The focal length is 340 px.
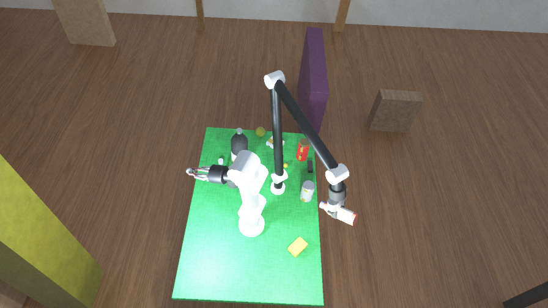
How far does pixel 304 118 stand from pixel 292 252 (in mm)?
674

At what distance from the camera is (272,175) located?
1760 millimetres

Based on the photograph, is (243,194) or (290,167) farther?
(290,167)

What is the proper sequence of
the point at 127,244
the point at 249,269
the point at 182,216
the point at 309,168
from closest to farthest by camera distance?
the point at 249,269, the point at 309,168, the point at 127,244, the point at 182,216

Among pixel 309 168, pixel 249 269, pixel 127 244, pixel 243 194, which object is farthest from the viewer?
pixel 127 244

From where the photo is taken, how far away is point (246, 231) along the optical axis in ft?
5.46

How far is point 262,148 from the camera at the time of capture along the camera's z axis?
2.04 meters

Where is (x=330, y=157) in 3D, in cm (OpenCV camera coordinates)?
(21.0, 1.5, 126.8)

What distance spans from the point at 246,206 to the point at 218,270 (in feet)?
1.09

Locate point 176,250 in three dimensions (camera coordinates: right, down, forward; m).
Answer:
(-0.699, 0.691, 2.453)

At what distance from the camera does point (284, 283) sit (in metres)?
1.56

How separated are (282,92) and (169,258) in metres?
1.64

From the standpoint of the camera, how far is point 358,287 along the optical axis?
238.1cm

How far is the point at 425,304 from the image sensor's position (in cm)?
234.2

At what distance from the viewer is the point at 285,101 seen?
1347 mm

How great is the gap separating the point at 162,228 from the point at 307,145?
134.8cm

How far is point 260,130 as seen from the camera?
205.7cm

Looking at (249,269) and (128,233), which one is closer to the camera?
(249,269)

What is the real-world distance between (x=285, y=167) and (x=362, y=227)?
107.3 cm

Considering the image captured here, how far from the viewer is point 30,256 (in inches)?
61.00

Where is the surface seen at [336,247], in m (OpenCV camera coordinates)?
(0.468, 0.700, 2.552)

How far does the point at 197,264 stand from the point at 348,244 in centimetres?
136.3
